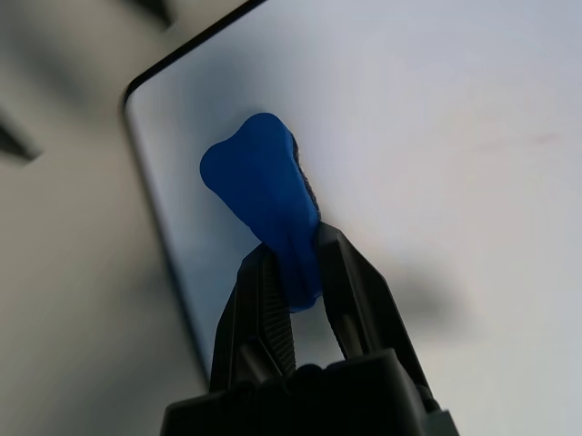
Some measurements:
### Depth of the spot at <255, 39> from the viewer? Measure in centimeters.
16.3 cm.

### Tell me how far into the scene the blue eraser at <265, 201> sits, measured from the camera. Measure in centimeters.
13.0 cm.

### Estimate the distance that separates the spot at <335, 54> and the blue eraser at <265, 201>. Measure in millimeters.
73 mm.

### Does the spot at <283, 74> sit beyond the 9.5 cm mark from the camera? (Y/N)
Y.

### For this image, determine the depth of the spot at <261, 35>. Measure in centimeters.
16.2 cm.

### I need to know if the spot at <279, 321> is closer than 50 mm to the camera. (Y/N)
N.

